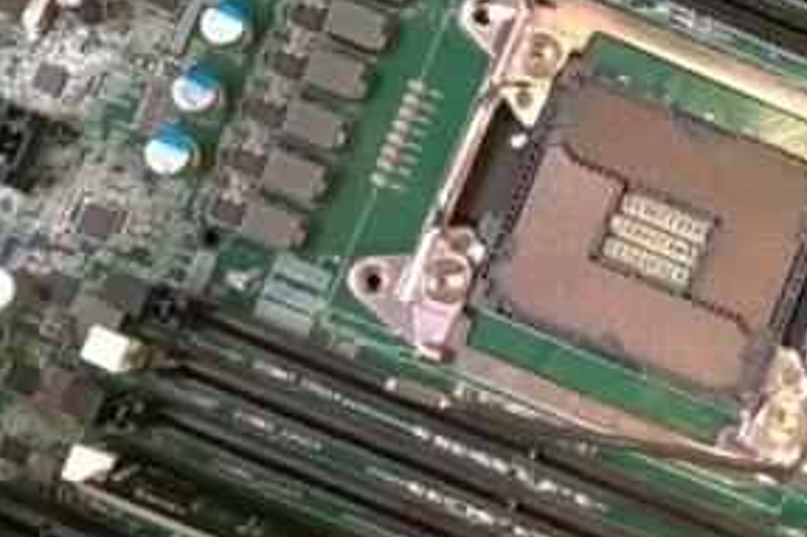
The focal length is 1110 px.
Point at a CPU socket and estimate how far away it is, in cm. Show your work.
Position in the image: (659, 231)
Edge pixels: (517, 183), (797, 295)
Size in pixels = sqrt((797 - 517)^2 + (295 - 183)^2) = 302 px
Actual size ≈ 5.8 cm
Depth = focal length * actual size / size in pixels = 1110 * 5.8 / 302 = 21.3 cm
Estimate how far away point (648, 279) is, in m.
0.22
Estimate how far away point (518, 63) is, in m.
0.21
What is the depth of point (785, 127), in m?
0.22
